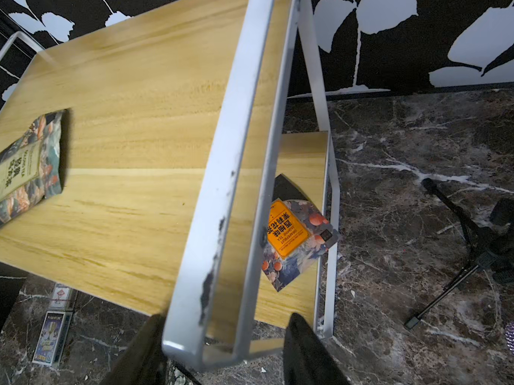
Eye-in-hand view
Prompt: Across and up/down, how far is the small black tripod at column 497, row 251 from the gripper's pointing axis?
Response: 27.2cm right, 8.4cm down.

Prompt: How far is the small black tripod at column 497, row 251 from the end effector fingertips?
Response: 31.5cm.

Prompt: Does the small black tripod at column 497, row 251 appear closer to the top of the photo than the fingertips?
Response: Yes.

